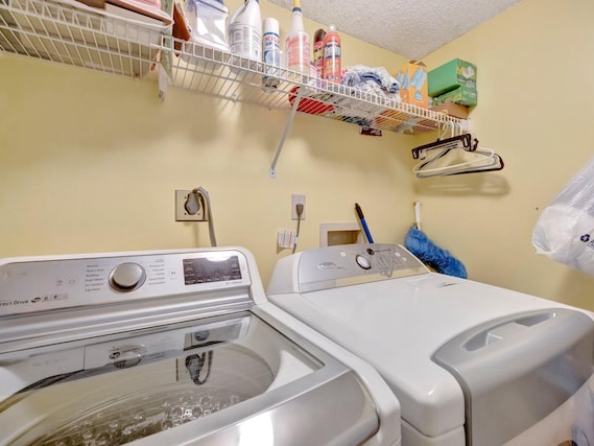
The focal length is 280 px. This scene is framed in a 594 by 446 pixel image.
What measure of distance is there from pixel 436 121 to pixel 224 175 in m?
1.10

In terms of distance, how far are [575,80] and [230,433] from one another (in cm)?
166

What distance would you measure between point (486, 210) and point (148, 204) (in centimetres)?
157

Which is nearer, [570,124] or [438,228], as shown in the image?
[570,124]

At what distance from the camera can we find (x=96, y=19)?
30.9 inches

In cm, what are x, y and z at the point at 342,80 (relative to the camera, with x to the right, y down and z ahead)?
(20, -61, 122)

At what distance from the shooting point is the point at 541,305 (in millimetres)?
793

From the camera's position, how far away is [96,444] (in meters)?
0.47

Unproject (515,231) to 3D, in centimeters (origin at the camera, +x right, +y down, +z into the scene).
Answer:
(104, 4, 130)

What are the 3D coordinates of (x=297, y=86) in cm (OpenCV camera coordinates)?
(0, -54, 112)

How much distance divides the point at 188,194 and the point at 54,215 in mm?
420

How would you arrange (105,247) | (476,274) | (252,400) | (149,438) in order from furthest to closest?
(476,274) → (105,247) → (252,400) → (149,438)

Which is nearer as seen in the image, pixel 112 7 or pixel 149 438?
pixel 149 438

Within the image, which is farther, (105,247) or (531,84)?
(531,84)

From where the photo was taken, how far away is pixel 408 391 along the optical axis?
0.48 metres

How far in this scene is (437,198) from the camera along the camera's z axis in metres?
1.65

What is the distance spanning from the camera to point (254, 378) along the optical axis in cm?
60

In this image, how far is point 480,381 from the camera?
50 centimetres

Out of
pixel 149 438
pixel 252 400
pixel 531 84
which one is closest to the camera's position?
pixel 149 438

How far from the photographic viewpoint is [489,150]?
1.35m

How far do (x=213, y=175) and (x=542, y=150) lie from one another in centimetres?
144

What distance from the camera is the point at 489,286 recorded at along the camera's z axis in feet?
3.27

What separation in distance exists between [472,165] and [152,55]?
4.85ft
